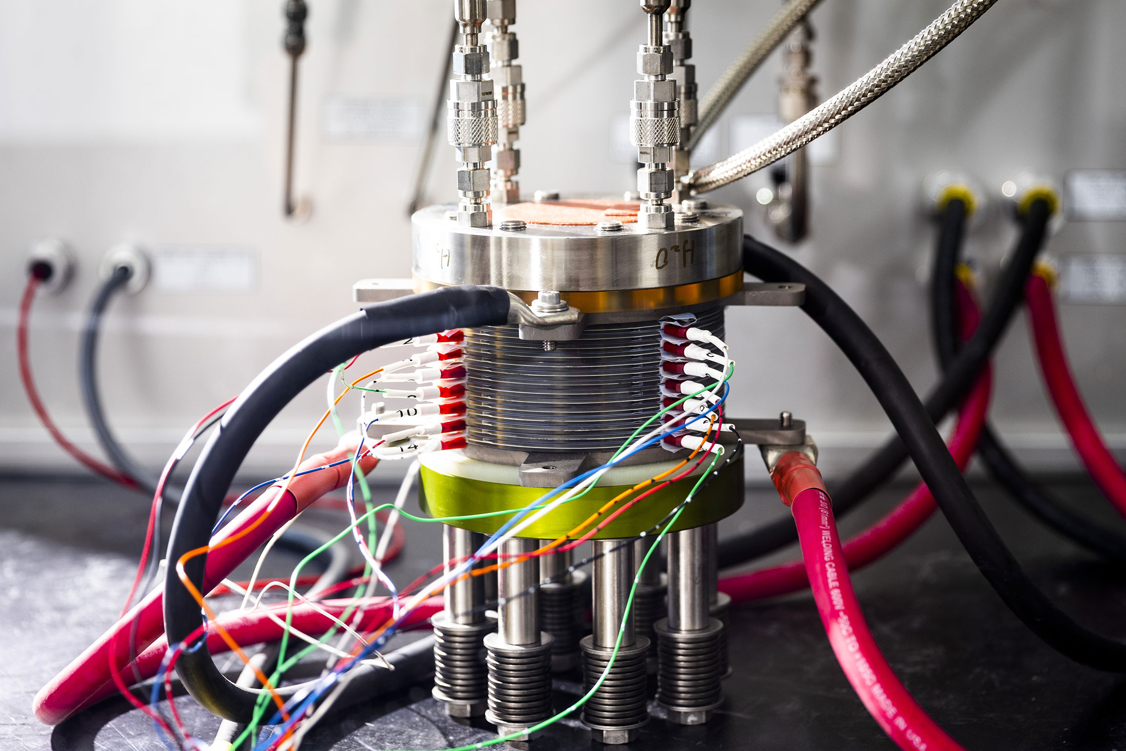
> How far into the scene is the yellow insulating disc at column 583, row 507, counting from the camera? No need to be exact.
In this image, the depth of the yellow insulating disc at column 583, row 507 is roughly 68 centimetres.
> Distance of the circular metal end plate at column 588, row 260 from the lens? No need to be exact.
Measured from the camera, the circular metal end plate at column 588, row 260 is 66 centimetres away.
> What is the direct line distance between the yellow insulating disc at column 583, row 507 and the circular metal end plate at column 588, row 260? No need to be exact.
Between the yellow insulating disc at column 583, row 507 and the circular metal end plate at column 588, row 260, the distance is 10 centimetres.
